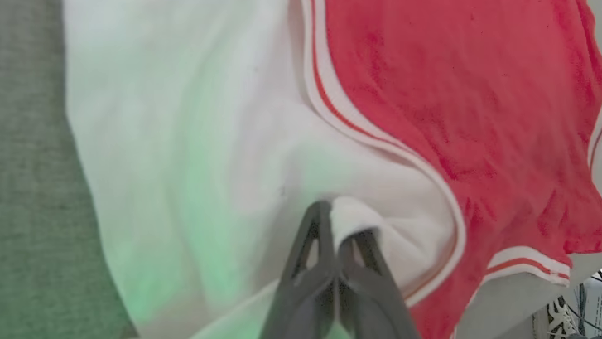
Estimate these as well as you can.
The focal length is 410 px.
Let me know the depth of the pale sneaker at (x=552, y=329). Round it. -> It's 37 inches away.
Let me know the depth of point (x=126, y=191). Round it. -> It's 4 inches away.
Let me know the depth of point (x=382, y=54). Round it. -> It's 6 inches away.
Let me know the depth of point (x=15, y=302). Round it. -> It's 4 inches away.
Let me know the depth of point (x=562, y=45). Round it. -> It's 11 inches away.
